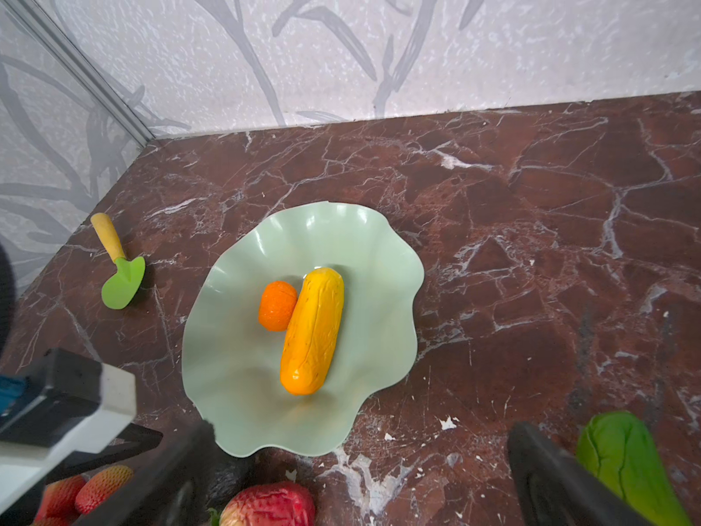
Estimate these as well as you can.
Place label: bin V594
(1) Between pixel x=637, y=328 and pixel x=656, y=15, which is further from where the shot was taken?
Solution: Pixel x=656, y=15.
(2) What is the distance between the camera and the small orange ball near x=277, y=304, in m? No need to be exact.
Solution: About 0.30 m.
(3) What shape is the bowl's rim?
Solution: The bowl's rim is roughly round with a wavy, scalloped edge.
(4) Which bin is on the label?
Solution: The label says bin V594.
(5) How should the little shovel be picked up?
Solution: Grip it by its yellow handle.
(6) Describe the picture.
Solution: A pale green wavy bowl holding a small orange fruit and a long yellow one sits on a dark red marbled surface, with a small green shovel, other toy-like produce and parts of a gripper around it.
